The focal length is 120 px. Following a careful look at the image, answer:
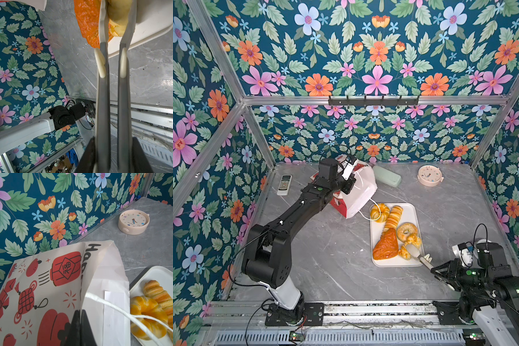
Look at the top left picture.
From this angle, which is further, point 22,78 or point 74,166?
point 74,166

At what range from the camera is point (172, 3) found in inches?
5.15

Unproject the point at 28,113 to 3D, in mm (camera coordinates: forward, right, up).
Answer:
(825, -327, -141)

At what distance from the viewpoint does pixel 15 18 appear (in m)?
0.796

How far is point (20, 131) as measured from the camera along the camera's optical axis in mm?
470

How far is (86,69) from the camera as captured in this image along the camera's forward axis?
0.453 m

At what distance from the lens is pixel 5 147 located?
0.461 meters

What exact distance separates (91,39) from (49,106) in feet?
2.264

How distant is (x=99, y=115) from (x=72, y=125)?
861 millimetres

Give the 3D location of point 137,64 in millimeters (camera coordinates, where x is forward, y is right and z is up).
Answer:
(227, 103, 41)

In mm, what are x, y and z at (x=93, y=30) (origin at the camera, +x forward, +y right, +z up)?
(227, 14, 101)

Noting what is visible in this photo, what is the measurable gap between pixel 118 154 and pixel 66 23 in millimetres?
477

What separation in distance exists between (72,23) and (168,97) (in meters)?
0.366

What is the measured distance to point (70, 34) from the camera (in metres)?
0.463

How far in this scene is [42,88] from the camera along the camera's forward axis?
0.851m

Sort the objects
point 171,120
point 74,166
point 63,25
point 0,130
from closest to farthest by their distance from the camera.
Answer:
point 171,120 < point 63,25 < point 0,130 < point 74,166

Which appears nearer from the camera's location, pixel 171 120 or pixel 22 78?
pixel 171 120

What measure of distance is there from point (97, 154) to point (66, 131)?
2.819 feet

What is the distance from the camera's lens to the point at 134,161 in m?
0.068

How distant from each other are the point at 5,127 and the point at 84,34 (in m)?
0.741

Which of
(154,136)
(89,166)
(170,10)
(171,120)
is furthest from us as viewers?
(154,136)

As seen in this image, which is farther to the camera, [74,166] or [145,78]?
[74,166]

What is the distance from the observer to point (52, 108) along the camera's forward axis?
1.804 feet
